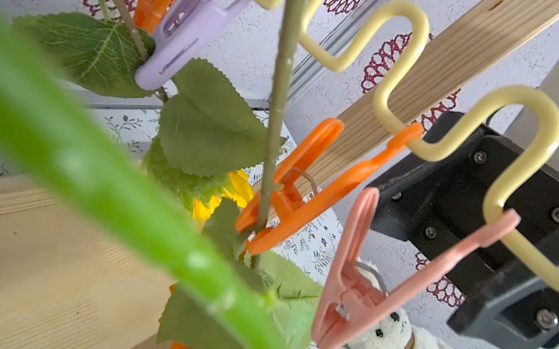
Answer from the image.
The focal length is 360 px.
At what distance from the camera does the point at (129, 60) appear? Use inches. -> About 7.3 inches from the camera.
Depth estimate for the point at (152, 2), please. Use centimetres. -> Roughly 19.2 centimetres.
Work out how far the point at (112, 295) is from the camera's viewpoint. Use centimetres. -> Roughly 40.4 centimetres from the viewpoint.
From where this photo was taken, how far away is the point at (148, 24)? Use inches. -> I'd estimate 7.5 inches.
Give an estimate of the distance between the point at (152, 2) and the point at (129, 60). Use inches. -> Somewhere around 1.3 inches.
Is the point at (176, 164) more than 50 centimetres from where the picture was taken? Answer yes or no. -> no
